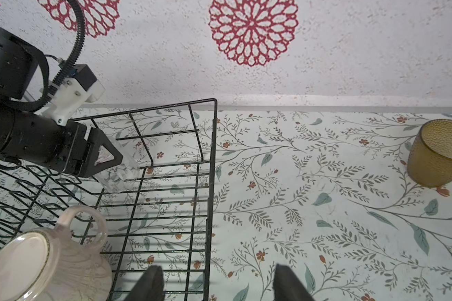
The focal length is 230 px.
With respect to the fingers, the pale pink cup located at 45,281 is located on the left.
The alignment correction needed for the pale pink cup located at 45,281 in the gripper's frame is 174 mm left and 131 mm down.
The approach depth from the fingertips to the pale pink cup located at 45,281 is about 90 mm.
